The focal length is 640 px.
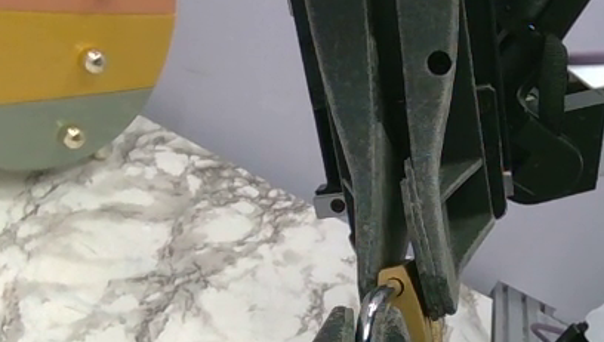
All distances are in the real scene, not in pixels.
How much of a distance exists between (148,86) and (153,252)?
0.179 meters

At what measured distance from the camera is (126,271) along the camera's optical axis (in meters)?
0.593

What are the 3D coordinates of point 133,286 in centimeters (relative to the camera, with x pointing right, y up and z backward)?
(-14.4, -10.2, -57.7)

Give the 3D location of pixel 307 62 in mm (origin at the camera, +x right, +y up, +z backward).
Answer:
(3, 38, -238)

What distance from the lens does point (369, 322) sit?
0.425 ft

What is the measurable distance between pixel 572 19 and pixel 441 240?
190 mm

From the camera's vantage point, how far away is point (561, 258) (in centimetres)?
80.9

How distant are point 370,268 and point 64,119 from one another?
515 millimetres

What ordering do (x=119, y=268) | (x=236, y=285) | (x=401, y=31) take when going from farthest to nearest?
(x=236, y=285), (x=119, y=268), (x=401, y=31)

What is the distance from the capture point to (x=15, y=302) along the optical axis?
0.514 m

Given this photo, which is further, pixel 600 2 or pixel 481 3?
pixel 600 2

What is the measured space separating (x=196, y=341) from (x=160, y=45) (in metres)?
0.303

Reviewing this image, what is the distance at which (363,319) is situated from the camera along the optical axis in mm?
132

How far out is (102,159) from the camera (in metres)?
0.739

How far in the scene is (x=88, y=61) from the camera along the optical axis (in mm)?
603

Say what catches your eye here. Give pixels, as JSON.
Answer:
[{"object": "small brass padlock", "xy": [416, 310]}]

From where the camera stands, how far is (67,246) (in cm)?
59.3

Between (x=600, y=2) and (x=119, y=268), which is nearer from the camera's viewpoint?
(x=119, y=268)
